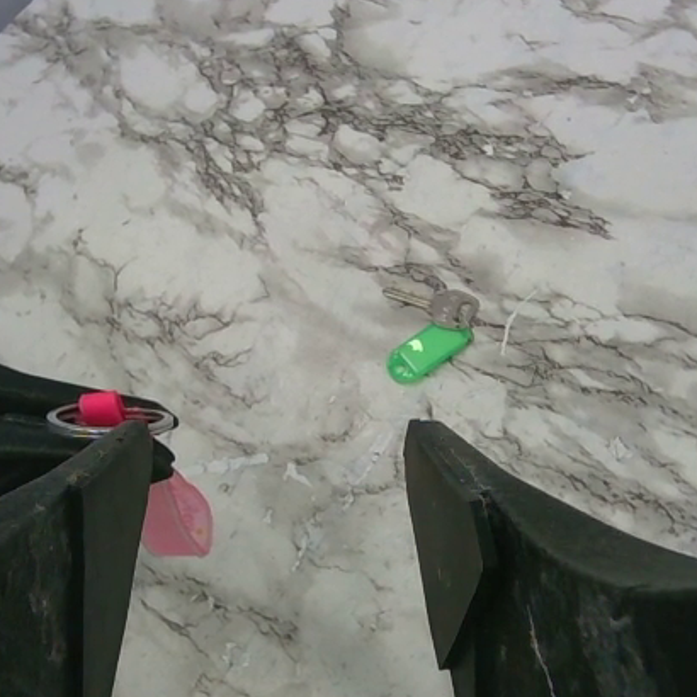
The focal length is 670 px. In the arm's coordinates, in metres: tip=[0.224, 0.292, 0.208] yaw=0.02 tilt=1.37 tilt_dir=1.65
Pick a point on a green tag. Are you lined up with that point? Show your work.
Green tag: at (434, 344)
Where the gripper would land if it went straight down: (403, 572)
Offset right in the picture ≈ 0.027 m
Offset up in the picture ≈ 0.113 m
Picture right, in the arm's axes = (cos(yaw), sin(yaw)) = (cos(0.02), sin(0.02)) = (1.000, 0.020)
Picture up, in the arm's axes = (-sin(yaw), cos(yaw)) = (-0.020, 1.000)
Move = offset right * picture right + offset up * picture up = 0.027 * (1.000, 0.020) + 0.113 * (-0.020, 1.000) = (0.025, 0.114) m
Target = tip + move = (0.224, 0.292) + (0.025, 0.114) = (0.249, 0.406) m
Distance to move = sqrt(0.025^2 + 0.114^2) = 0.117 m
Lined up (within 0.02 m)? 0.117 >= 0.02, so no
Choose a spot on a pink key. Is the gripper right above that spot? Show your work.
Pink key: at (177, 527)
Where the gripper would land if it went straight down: (403, 572)
Offset right in the picture ≈ -0.058 m
Offset up in the picture ≈ -0.001 m
Picture right, in the arm's axes = (cos(yaw), sin(yaw)) = (cos(0.02), sin(0.02)) = (1.000, 0.020)
Picture up, in the arm's axes = (-sin(yaw), cos(yaw)) = (-0.020, 1.000)
Move = offset right * picture right + offset up * picture up = -0.058 * (1.000, 0.020) + (-0.001) * (-0.020, 1.000) = (-0.058, -0.002) m
Target = tip + move = (0.224, 0.292) + (-0.058, -0.002) = (0.166, 0.290) m
Distance to move = sqrt((-0.058)^2 + (-0.002)^2) = 0.058 m
Lined up (within 0.02 m)? 0.058 >= 0.02, so no
